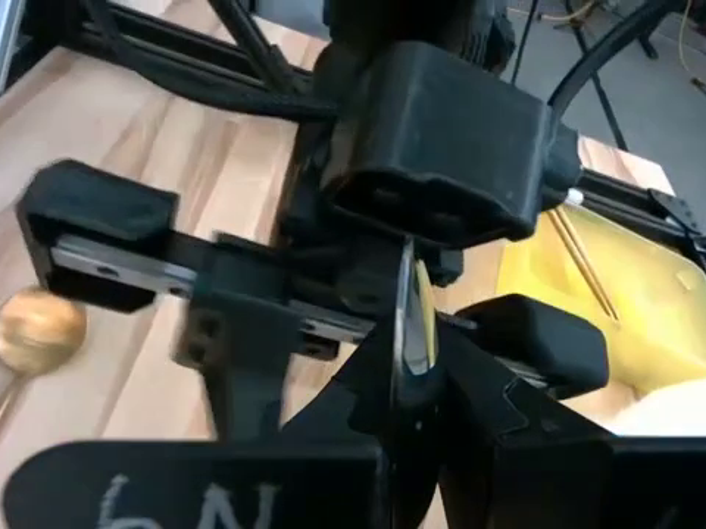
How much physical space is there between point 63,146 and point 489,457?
43.4 centimetres

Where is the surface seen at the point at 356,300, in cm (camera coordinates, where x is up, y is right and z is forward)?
(-1.1, 0.1, 15.1)

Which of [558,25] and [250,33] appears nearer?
[250,33]

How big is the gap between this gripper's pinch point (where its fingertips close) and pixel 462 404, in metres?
0.036

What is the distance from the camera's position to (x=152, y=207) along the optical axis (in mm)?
129

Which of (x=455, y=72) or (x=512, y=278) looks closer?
(x=455, y=72)

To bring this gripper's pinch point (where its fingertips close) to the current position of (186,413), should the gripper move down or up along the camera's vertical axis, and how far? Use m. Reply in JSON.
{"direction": "down", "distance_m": 0.073}

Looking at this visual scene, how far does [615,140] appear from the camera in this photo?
2651 millimetres

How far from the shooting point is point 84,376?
29.3 cm

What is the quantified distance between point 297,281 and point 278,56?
0.386 meters

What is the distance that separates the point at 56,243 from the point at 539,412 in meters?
0.123

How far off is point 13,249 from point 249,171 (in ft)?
0.617

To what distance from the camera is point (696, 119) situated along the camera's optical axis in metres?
3.145

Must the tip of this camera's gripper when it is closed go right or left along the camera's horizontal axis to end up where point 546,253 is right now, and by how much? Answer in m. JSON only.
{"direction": "right", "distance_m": 0.175}

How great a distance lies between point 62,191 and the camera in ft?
0.396

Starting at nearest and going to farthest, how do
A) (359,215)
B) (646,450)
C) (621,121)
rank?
1. (646,450)
2. (359,215)
3. (621,121)

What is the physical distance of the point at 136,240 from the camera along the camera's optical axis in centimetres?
12.6

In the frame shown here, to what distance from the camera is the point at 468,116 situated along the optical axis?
0.372 ft

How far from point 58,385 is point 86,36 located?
35.2 centimetres

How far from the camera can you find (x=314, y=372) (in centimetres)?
33.6

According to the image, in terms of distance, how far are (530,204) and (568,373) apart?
2.77 inches

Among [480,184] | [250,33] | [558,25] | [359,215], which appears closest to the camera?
[480,184]

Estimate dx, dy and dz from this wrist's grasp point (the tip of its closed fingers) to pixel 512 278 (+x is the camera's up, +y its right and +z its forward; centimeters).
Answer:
(0.6, 11.8, 28.6)

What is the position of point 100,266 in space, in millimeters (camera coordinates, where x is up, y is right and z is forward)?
(-1, -69, 134)

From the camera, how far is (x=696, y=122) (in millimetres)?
3127

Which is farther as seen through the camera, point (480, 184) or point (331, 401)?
point (480, 184)

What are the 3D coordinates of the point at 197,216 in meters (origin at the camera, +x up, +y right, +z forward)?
(0.039, -0.124, 0.390)
